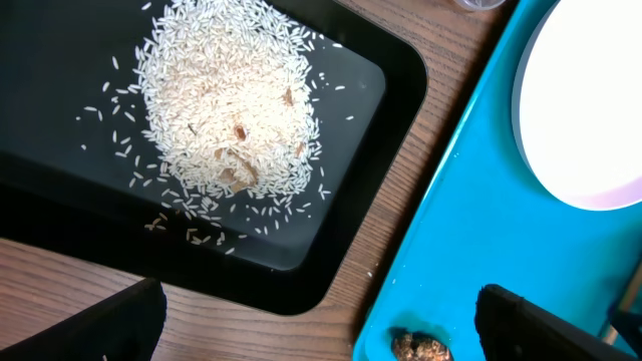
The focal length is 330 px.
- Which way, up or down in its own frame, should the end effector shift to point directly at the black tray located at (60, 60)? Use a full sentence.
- To aim directly at the black tray located at (60, 60), the end effector must shift, in its own frame, up.
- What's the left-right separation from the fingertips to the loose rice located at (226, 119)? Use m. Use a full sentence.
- The side offset from the fingertips to the loose rice located at (226, 119) works out to 0.061 m left.
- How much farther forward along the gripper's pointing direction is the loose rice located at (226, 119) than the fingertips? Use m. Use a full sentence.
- Ignoring sideways offset, the loose rice located at (226, 119) is ahead of the fingertips along the tool axis by 0.133 m.
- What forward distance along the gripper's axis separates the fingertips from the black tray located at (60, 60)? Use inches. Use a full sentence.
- To be level with the black tray located at (60, 60), the gripper must still advance 5.0 in.
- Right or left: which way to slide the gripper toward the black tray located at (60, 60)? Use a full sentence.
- To grasp the black tray located at (60, 60), the jaws have to slide left.
